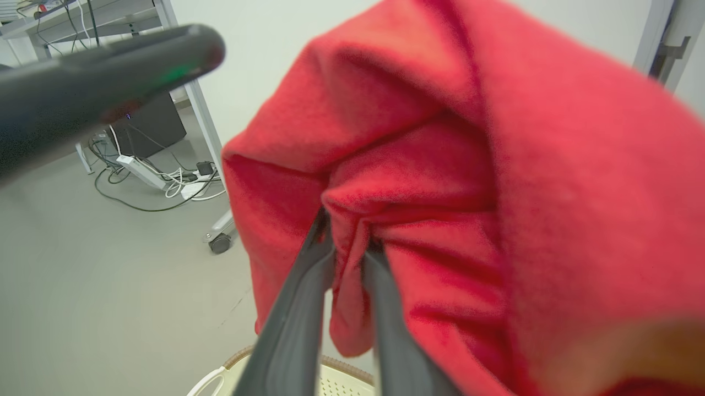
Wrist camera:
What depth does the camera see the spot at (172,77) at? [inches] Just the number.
3.2
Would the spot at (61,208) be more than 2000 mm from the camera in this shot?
no
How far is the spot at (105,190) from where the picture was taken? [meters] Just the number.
1.345
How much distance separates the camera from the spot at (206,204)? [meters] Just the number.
1.110
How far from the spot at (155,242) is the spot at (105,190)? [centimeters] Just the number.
72.8
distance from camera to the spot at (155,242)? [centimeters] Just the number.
93.5
